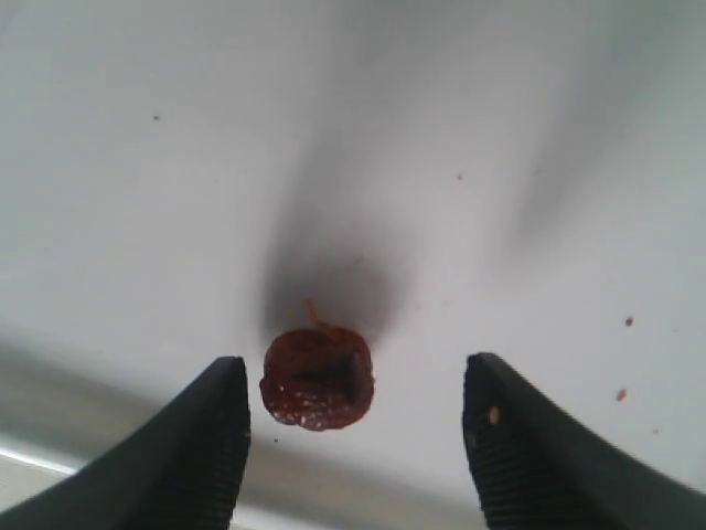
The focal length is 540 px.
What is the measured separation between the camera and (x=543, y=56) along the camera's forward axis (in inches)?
5.23

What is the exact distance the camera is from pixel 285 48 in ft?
0.392

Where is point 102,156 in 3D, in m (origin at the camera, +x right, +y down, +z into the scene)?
(-0.053, -0.019, 0.117)

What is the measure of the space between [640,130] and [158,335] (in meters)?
0.133

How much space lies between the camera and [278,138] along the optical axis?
12.4cm

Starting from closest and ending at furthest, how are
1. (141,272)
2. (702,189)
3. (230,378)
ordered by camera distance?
(230,378) → (141,272) → (702,189)

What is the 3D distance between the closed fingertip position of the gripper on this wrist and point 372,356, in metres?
0.024

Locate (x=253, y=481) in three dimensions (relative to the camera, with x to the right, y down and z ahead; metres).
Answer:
(-0.025, 0.061, 0.140)

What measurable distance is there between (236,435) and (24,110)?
3.10 inches

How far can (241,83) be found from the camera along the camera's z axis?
0.119 metres

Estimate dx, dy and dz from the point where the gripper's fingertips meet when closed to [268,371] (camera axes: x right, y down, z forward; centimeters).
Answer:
(-2.0, -0.5, 0.4)

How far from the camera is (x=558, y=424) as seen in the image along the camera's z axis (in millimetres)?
87

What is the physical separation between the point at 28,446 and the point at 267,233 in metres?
0.072

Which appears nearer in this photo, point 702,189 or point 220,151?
point 220,151

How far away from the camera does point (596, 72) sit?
13.7 centimetres

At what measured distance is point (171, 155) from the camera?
4.73 inches

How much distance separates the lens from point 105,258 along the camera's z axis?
0.403 feet

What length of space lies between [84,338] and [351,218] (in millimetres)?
68

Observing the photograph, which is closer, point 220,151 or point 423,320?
point 220,151

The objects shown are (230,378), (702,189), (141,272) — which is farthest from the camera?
(702,189)

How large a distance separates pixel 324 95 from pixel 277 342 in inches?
2.32

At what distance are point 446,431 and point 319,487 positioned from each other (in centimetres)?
3.8

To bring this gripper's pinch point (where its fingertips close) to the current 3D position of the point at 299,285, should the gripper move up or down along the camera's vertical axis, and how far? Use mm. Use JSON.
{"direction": "up", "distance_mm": 24}

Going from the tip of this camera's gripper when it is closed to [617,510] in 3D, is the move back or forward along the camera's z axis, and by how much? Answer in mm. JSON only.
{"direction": "back", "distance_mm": 57}

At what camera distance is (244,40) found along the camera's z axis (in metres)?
0.117

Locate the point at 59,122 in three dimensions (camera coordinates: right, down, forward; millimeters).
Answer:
(-61, -25, 114)
